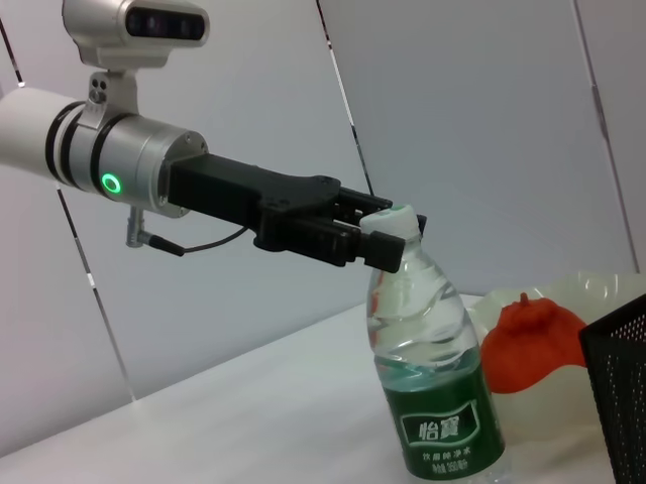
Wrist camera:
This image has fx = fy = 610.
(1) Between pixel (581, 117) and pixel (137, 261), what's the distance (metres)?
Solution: 0.540 m
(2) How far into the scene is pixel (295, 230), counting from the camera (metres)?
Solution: 0.325 m
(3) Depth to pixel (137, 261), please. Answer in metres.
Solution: 0.781 m
